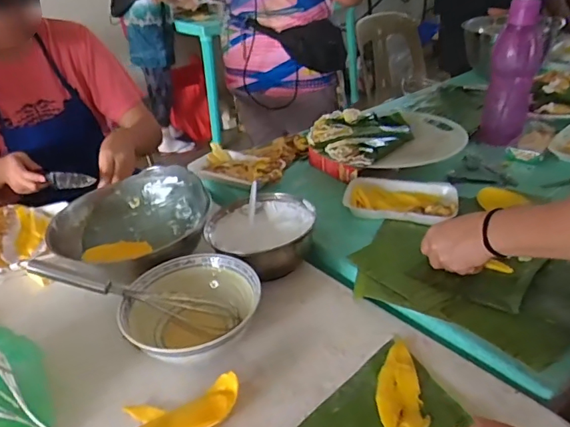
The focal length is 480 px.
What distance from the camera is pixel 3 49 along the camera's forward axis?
1.042 m

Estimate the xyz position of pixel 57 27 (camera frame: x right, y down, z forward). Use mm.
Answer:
(-527, -430, 1113)

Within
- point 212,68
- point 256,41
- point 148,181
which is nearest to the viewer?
point 148,181

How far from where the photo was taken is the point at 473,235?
583mm

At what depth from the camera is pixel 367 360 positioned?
0.556m

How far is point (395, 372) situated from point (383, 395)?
0.111 feet

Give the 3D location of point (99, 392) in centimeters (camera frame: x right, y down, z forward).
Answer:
(-22.2, 21.4, 56.9)

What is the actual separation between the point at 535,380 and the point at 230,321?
1.142 feet

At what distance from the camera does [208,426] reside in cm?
48.8

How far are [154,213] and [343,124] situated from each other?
0.447m

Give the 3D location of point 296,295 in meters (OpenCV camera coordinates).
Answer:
(0.016, 0.116, 0.675)

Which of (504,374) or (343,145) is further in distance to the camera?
(343,145)

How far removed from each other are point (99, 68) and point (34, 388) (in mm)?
863

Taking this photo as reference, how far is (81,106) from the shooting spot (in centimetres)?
118.7

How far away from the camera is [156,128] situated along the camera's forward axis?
1186 mm

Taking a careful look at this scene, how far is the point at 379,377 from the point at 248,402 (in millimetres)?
147

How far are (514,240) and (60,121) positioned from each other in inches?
40.70

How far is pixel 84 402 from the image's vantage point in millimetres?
560

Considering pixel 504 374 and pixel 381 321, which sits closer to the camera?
pixel 504 374

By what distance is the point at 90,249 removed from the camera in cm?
75.2

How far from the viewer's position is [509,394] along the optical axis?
0.490m

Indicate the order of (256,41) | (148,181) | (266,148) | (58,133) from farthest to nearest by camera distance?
(256,41) > (58,133) > (266,148) > (148,181)

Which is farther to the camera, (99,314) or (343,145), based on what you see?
(343,145)
